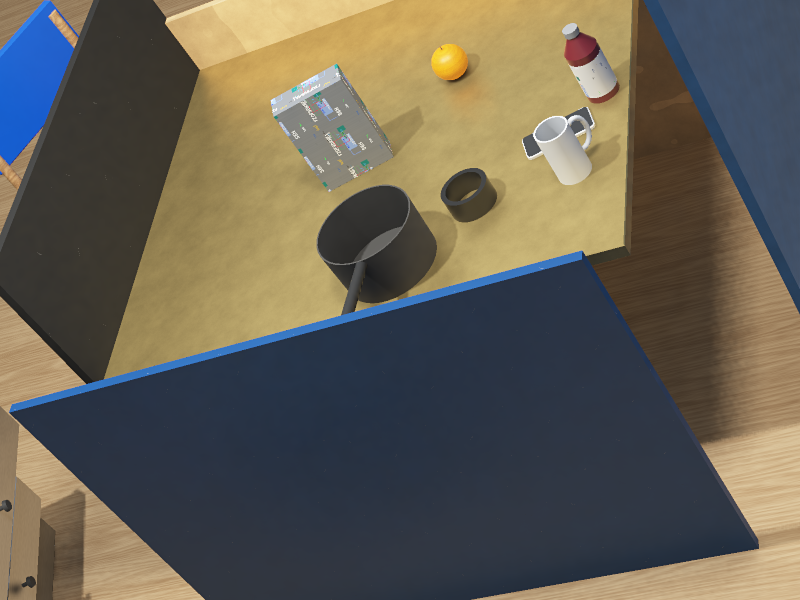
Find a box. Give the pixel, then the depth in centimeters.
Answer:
(332,128), 322.8 centimeters

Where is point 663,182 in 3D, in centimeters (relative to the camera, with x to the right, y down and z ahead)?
(63.5, -28.3, 387.1)

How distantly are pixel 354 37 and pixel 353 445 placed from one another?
112.2 cm

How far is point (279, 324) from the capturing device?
3.116 m

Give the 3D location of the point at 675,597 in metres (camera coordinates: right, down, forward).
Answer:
(0.528, 0.570, 3.082)

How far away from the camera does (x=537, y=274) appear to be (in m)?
2.573

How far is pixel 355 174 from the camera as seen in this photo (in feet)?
10.854

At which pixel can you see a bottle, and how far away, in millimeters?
(589, 65), 3022 millimeters

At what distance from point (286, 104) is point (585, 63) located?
0.603m

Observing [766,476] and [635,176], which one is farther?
[635,176]

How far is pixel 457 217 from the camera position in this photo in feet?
9.990

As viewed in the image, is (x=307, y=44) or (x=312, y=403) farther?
(x=307, y=44)

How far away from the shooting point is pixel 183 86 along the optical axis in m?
3.840

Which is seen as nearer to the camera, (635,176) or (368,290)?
(368,290)

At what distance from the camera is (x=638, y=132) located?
12.835 feet

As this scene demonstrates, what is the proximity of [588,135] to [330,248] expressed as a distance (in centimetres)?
53.3

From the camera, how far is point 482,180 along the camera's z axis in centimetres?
302.4

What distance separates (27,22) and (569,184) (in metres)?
1.799

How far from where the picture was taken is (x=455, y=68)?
10.923 feet
